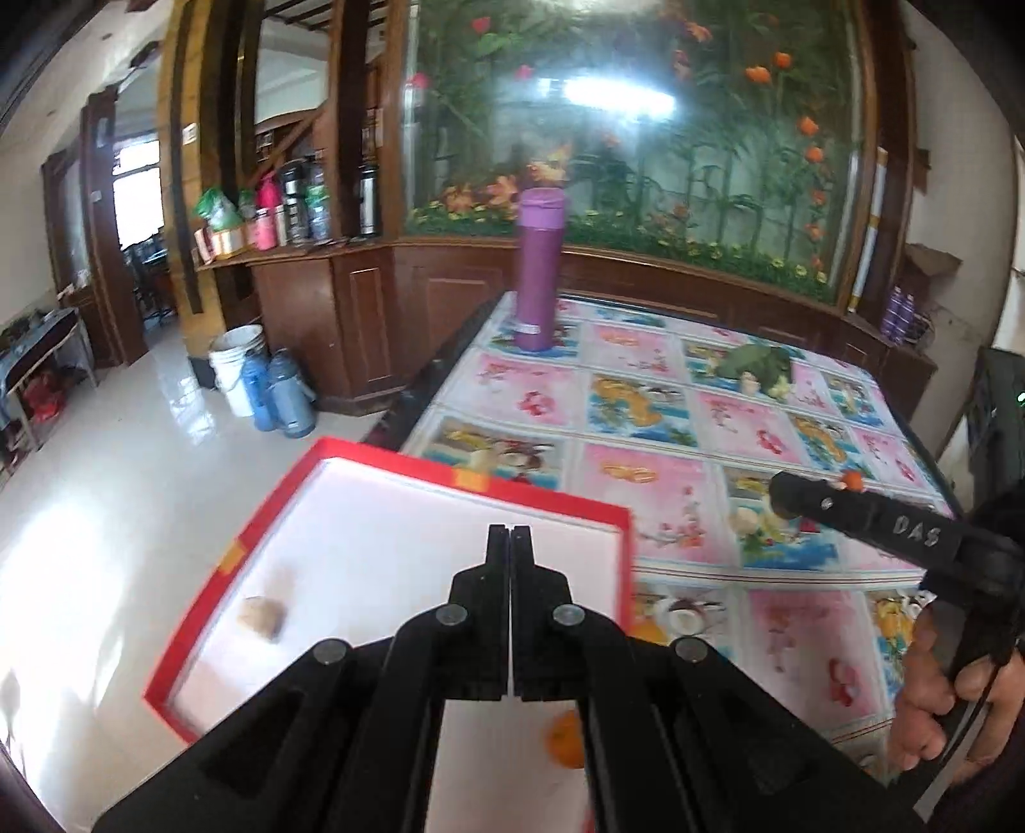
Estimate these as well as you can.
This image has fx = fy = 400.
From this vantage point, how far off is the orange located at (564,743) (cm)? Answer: It's about 15.0 cm away.
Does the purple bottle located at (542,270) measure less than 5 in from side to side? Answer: yes
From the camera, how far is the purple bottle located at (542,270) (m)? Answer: Depth: 0.477 m.
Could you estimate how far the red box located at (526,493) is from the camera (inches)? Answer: It's roughly 11.5 in from the lens.
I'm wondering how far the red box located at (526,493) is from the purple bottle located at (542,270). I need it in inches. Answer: Best guess: 12.4 in.
